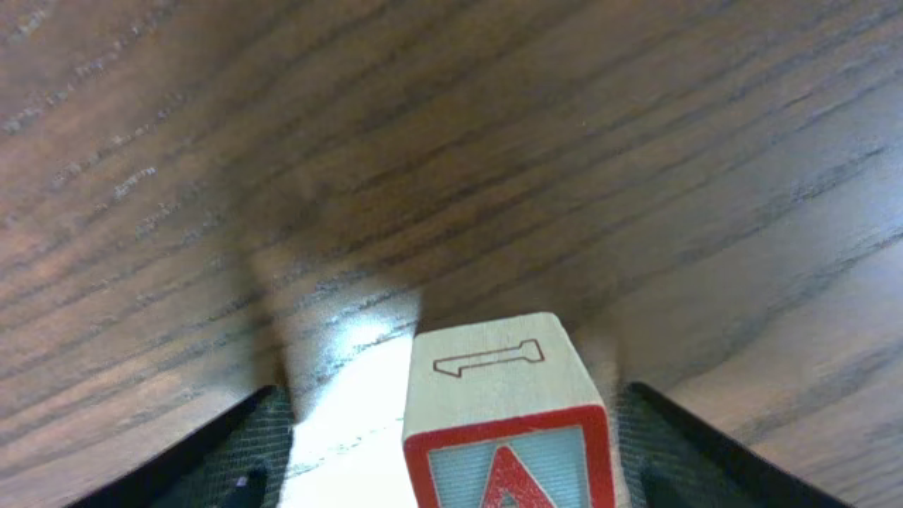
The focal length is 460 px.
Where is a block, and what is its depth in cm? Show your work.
Position in the image: (505, 421)
Endpoints: (404, 425), (604, 407)
Size in the image = √((604 − 404)² + (425 − 407)²) = 201 px
True size ≈ 2.8 cm
Depth = focal length × true size / size in the image = 460 × 2.8 / 201 = 6.4 cm
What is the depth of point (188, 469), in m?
0.065
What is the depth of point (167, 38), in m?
0.075
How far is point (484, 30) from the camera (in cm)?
7.6
